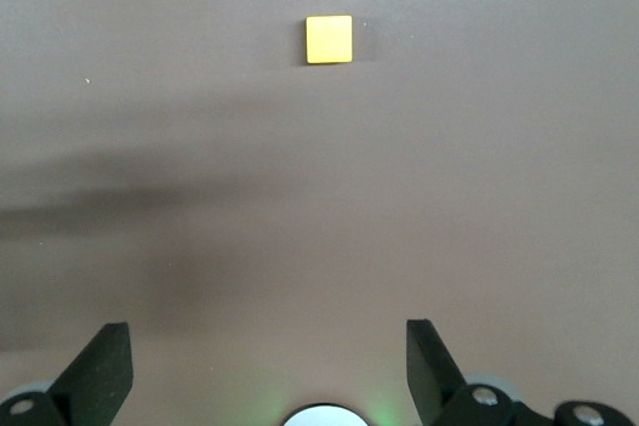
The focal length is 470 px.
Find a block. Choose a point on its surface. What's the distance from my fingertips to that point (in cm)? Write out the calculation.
Where the fingertips would meet: pixel (269, 328), depth ≈ 16.4 cm
Block: pixel (327, 33), depth ≈ 52.0 cm
Ahead = object depth - fingertip depth = 52.0 - 16.4 = 35.6 cm
Right of the fingertips ≈ 4.2 cm
Down from the fingertips ≈ -19.7 cm
Distance = √(ahead² + right² + down²) = √(35.6² + 4.2² + (-19.7)²) = 40.9 cm
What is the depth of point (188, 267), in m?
0.641
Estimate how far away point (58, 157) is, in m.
0.601
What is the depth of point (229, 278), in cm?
64.5
